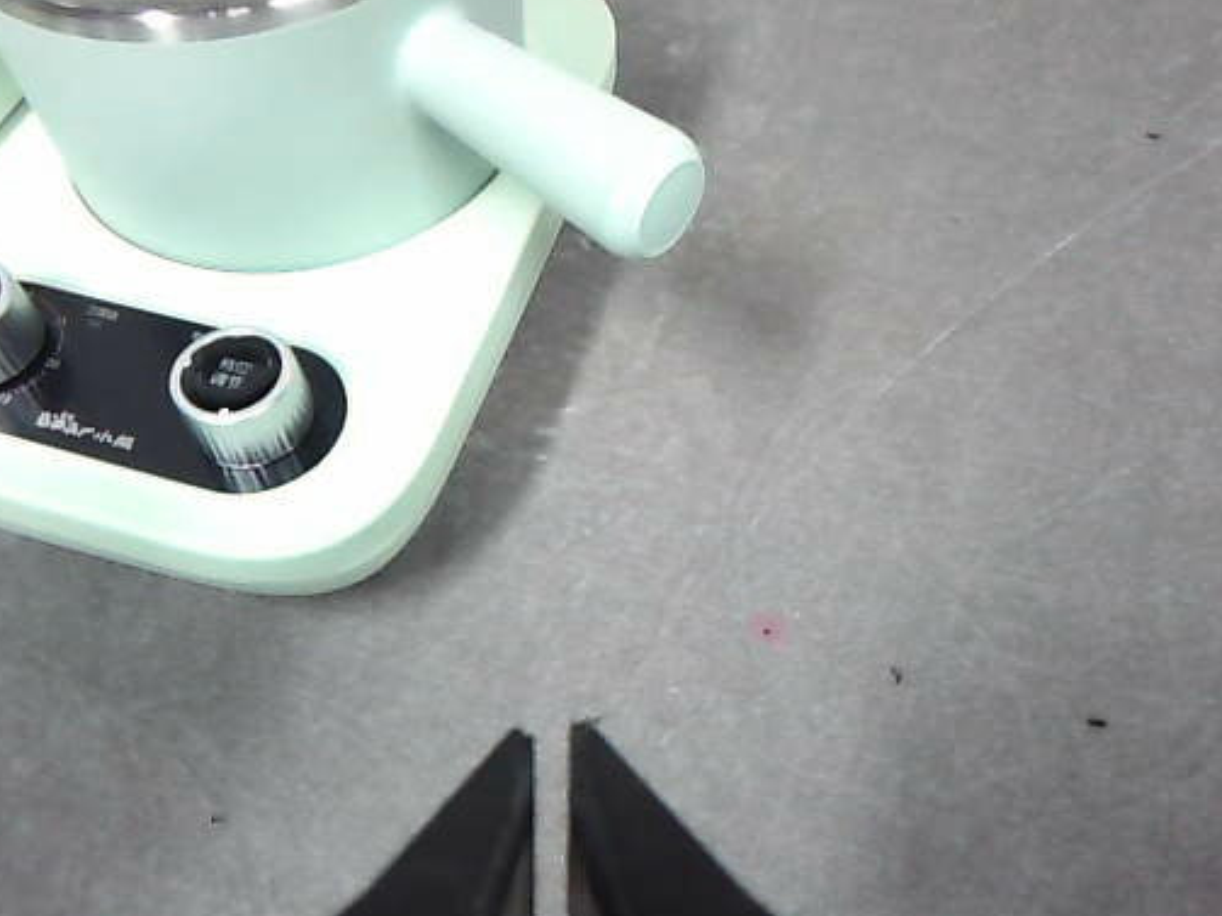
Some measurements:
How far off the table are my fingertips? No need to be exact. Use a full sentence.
To bring its tips level with the table, the hand must descend 175 mm.
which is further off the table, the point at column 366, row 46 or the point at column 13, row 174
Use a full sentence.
Of the point at column 366, row 46 and the point at column 13, row 174, the point at column 366, row 46 is higher.
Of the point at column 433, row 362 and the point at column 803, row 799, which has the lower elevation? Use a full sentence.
The one that's lower is the point at column 803, row 799.
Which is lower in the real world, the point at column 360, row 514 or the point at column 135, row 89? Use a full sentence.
The one that's lower is the point at column 360, row 514.
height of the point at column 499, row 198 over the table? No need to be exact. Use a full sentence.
The point at column 499, row 198 is 56 mm above the table.
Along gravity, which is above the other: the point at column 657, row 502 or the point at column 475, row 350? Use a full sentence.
Of the point at column 657, row 502 and the point at column 475, row 350, the point at column 475, row 350 is higher.
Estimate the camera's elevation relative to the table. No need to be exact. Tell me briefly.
The camera is 294 mm above the table.
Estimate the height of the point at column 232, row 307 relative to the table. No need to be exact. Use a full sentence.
Measured up from the table, the point at column 232, row 307 is at 55 mm.
